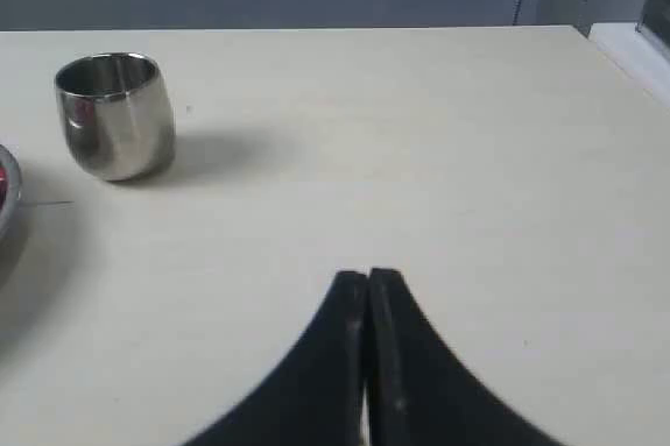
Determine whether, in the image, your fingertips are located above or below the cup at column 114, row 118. Below
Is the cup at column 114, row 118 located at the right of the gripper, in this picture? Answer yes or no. No
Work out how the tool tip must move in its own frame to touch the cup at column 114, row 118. 166 mm left, then 37 mm down, then 269 mm forward
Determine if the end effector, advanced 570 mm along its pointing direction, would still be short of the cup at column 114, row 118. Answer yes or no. No
